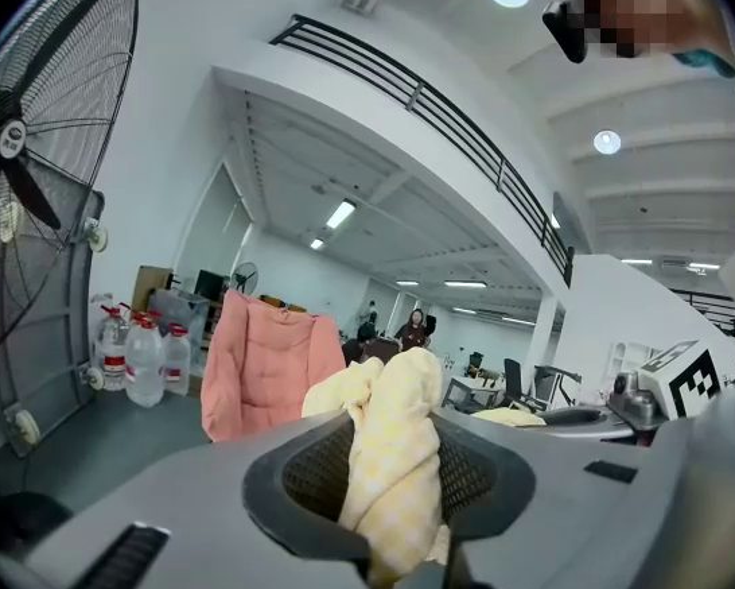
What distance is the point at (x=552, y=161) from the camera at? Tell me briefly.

Roughly 2.6 m from the viewpoint.

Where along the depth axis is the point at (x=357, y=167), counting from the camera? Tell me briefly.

Close to 2.4 m.

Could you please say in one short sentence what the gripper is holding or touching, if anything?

The gripper is holding a pale yellow and white checked cloth.

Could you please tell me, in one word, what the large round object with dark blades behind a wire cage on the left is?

Fan

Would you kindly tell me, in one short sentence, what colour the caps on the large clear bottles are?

The bottle caps are red.

